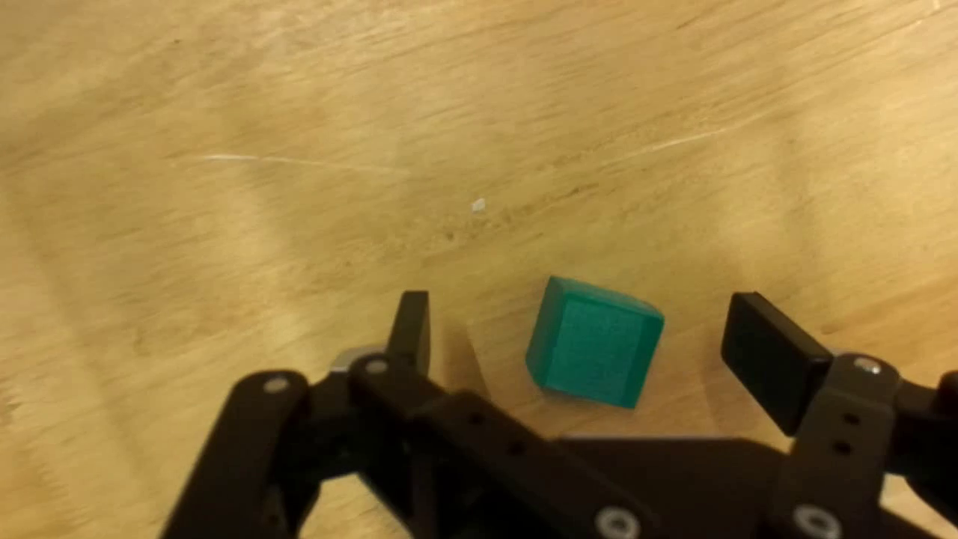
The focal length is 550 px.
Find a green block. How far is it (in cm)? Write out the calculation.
Position in the image: (596, 334)
Edge pixels: (536, 326), (651, 360)
Size in pixels = √((651 − 536)² + (360 − 326)²) = 120 px
True size ≈ 3.9 cm
Depth = focal length × true size ÷ size in pixels = 550 × 3.9 ÷ 120 = 17.9 cm
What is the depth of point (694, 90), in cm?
19.1
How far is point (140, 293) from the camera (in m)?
0.186
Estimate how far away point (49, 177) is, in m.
0.183
